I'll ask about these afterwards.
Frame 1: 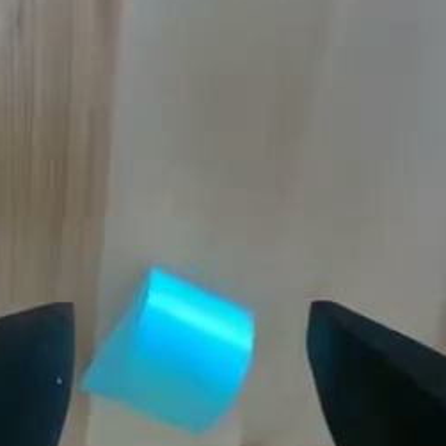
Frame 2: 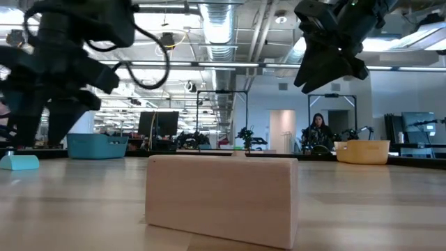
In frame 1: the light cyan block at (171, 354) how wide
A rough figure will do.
Approx. 3 cm
